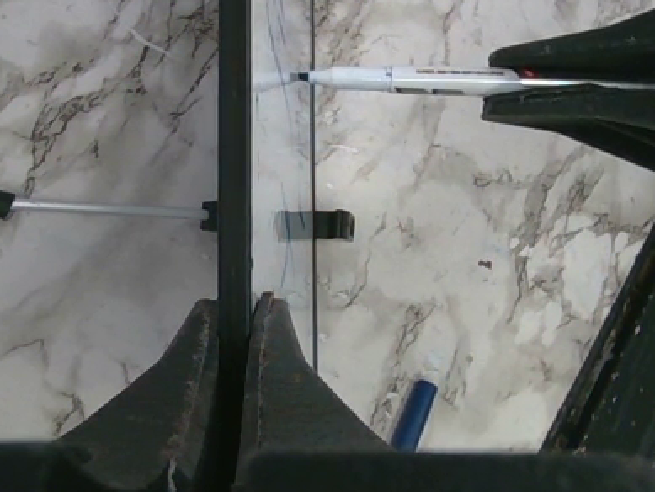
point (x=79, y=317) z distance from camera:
11.6 inches
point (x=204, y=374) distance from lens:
4.0 inches
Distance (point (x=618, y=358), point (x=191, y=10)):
12.9 inches
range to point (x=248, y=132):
4.9 inches
